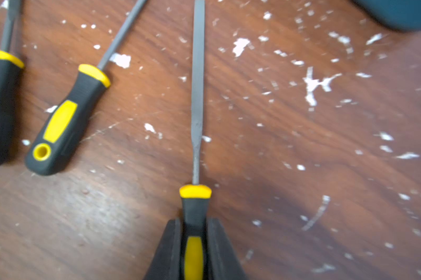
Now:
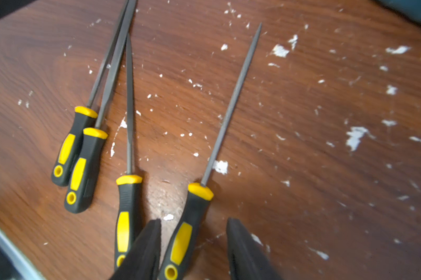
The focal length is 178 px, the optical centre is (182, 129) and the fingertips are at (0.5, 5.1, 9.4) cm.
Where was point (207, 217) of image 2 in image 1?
[101, 107]
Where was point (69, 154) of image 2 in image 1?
out of view
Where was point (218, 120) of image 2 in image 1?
[125, 17]
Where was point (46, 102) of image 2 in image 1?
out of view
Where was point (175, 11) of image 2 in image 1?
out of view
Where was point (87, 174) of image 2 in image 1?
out of view
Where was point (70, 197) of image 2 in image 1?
out of view
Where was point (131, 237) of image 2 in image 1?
out of view
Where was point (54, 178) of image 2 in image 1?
out of view
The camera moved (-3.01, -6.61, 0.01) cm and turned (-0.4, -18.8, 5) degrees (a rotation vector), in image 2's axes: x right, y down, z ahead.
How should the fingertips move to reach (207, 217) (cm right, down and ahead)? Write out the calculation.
In image 1: (101, 107)
Lens distortion: small
Without the rotation = (101, 107) rotated by (0.4, 18.8, -5) degrees = (163, 112)
Shift in y = 112 − 217 = -105 px
Pixels from centre = 112 − 129 = -17 px
Depth = (focal length × move down − pixels from centre × move ahead) ÷ shift = (178 × (-6.61) − (-17) × 0.01) ÷ (-105) = (-1176.58 − (-0.17)) ÷ (-105) = -1176.41 ÷ (-105) = 11.2 cm
Right of the camera ≈ 1.5 cm
Down from the camera ≈ 5.2 cm
From the fingertips = (right, down, depth) − fingertips = (1.5, 5.2, 11.2) − (0.5, 5.1, 9.4) = (1.0, 0.1, 1.8) cm
Between the fingers? no
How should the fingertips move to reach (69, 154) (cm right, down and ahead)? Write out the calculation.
In image 1: out of view, so can't triangulate
Depth by eye ≈ 14.4 cm
Right of the camera ≈ -9.3 cm
Down from the camera ≈ 1.9 cm
From the fingertips = (right, down, depth) − fingertips = (-9.3, 1.9, 14.4) − (0.5, 5.1, 9.4) = (-9.8, -3.2, 5.0) cm
Between the fingers? no
